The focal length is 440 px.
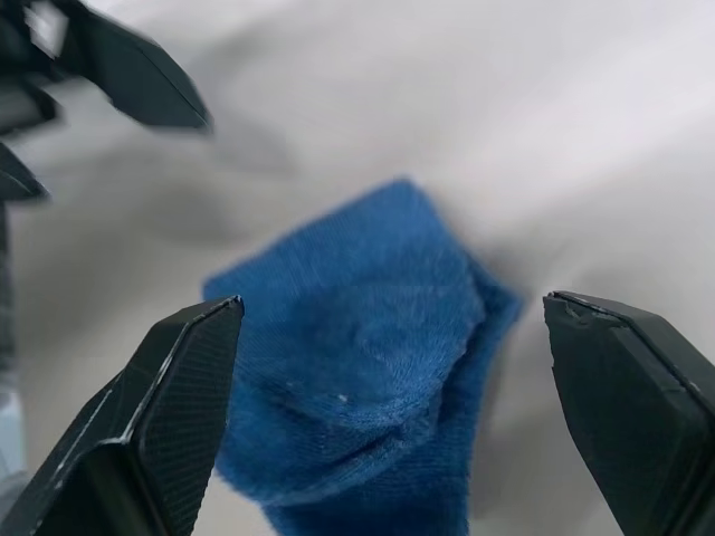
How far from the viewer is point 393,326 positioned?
111 mm

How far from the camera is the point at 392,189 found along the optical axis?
0.141 meters

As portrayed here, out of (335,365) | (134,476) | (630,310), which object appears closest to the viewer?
(134,476)

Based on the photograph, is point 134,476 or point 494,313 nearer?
point 134,476

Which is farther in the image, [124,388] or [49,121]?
[49,121]

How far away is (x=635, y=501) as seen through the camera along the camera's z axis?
0.067 m

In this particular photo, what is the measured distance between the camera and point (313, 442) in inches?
3.93

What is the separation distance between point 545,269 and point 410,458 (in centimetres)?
7.3

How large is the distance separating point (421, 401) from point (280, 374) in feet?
0.116

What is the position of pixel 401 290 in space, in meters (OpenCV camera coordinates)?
(0.013, 0.006, 0.117)

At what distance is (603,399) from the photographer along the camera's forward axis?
0.075m

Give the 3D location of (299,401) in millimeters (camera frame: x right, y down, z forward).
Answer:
(-12, 32, 105)

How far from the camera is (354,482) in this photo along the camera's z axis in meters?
0.096

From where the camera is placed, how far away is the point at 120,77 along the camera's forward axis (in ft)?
0.504

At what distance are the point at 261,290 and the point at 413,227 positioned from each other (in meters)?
0.049

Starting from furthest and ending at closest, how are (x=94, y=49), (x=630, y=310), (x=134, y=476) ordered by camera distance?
1. (x=94, y=49)
2. (x=630, y=310)
3. (x=134, y=476)

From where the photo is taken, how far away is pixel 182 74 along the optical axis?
148mm

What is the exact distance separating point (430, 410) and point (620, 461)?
0.038 m

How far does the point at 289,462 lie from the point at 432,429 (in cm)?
3.3

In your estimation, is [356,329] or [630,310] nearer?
[630,310]

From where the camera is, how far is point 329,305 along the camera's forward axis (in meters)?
0.121

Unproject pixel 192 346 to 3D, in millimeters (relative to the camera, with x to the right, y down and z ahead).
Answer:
(-26, 13, 73)

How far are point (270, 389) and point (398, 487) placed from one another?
37 millimetres
